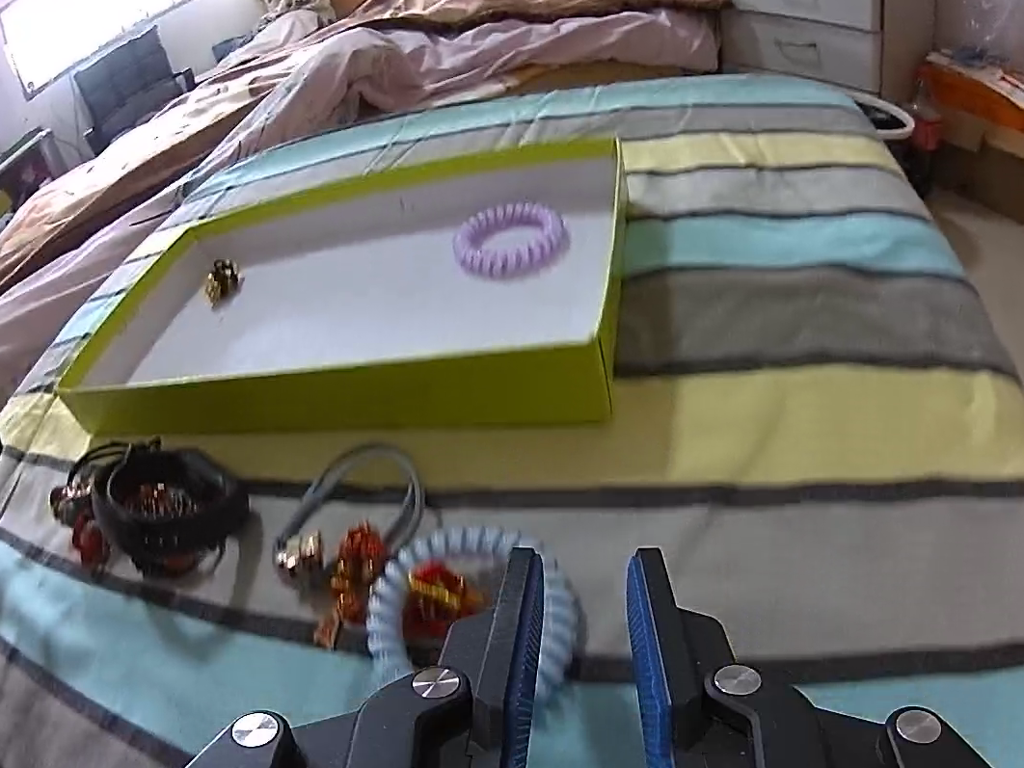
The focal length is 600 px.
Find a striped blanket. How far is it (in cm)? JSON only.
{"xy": [822, 439], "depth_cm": 16.7}
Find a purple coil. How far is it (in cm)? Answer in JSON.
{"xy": [538, 249], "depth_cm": 24.7}
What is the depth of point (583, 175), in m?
0.269
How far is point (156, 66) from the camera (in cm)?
176.4
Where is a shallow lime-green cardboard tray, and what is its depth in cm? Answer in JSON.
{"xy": [560, 384], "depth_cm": 17.4}
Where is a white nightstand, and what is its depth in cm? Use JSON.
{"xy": [833, 13], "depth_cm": 89.0}
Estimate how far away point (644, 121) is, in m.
0.348
